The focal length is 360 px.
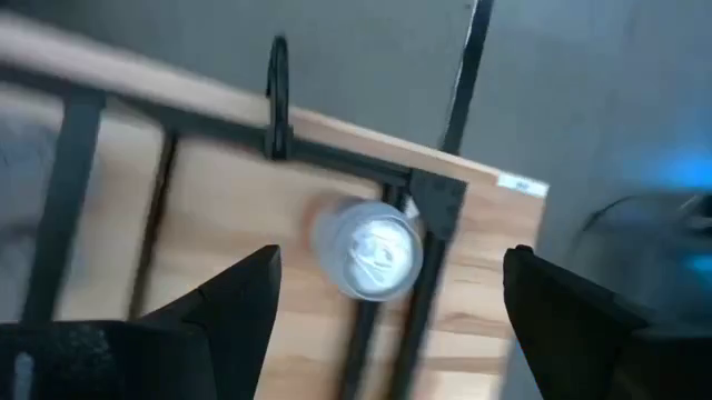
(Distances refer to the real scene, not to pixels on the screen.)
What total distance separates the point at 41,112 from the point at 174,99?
81mm

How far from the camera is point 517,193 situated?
38.9cm

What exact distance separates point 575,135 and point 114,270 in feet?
5.177

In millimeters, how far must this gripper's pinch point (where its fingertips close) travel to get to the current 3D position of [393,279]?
129

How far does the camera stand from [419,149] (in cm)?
34.6

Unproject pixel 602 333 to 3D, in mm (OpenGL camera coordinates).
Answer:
(46, -25, -67)

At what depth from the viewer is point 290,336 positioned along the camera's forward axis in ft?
1.068

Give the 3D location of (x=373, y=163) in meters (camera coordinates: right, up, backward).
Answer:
(0.012, 0.035, -0.319)

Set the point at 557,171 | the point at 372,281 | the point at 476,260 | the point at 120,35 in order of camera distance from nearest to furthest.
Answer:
the point at 372,281 → the point at 476,260 → the point at 120,35 → the point at 557,171

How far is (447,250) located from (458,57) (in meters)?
1.024

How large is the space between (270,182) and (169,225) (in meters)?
0.085

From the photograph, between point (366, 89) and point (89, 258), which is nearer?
point (89, 258)

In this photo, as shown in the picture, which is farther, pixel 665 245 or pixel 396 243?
pixel 665 245

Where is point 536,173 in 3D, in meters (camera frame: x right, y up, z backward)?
(0.678, 0.112, -1.379)

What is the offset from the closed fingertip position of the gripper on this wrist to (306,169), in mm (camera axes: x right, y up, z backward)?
(-56, 47, -202)

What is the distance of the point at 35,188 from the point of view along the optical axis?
23.8cm

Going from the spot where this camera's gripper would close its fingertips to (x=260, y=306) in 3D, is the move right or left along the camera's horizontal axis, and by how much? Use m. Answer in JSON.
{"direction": "left", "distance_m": 0.034}

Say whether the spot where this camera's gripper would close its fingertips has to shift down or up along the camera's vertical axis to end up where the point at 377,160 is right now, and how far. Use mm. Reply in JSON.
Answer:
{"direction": "up", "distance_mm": 56}

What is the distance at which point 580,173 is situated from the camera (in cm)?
144.5

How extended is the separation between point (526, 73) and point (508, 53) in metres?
0.104

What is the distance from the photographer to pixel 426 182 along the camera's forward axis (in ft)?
1.091

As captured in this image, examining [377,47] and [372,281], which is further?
[377,47]

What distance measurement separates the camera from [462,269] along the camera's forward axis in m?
0.373

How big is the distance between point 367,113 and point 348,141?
816 millimetres

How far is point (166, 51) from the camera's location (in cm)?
90.4

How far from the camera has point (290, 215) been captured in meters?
0.311

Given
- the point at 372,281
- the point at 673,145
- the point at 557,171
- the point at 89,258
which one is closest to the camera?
the point at 372,281
